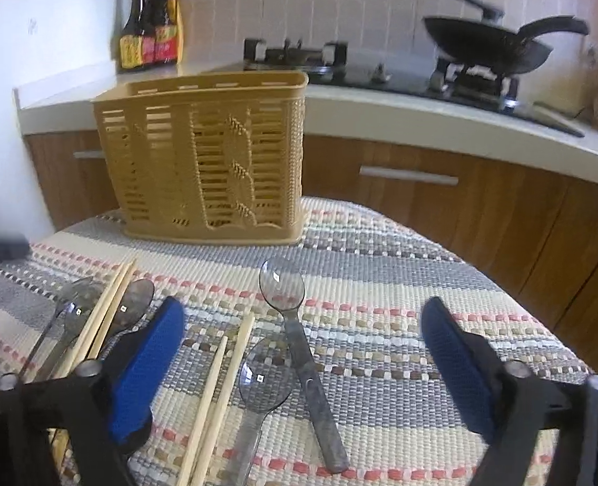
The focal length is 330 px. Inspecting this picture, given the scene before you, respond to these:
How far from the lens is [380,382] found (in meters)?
0.188

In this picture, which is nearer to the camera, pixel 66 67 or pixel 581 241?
pixel 581 241

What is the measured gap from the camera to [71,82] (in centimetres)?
51.7

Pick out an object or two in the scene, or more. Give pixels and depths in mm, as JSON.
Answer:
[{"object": "kitchen counter", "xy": [412, 112], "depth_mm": 359}, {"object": "tan slotted utensil basket", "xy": [207, 159], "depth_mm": 244}, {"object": "woven placemat", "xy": [386, 297], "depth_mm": 247}]

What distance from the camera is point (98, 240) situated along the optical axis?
29.8cm

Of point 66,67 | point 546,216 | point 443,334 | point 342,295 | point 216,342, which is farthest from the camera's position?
point 66,67

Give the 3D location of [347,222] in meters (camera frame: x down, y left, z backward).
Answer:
(-0.021, -0.049, -0.323)

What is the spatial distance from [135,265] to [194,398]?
14.0 centimetres

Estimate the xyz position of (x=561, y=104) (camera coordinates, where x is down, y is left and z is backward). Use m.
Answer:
(-0.463, -0.921, -0.771)

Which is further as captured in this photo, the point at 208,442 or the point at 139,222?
the point at 139,222

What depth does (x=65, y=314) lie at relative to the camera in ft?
0.709

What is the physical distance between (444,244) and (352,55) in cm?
64.7

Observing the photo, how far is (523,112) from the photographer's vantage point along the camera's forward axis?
44.8cm

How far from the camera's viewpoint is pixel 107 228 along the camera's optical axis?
31.4 centimetres

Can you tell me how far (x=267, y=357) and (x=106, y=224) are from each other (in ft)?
0.815

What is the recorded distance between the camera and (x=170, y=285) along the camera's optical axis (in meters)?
0.255

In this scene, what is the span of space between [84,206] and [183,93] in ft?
1.491

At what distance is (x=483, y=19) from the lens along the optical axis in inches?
19.85
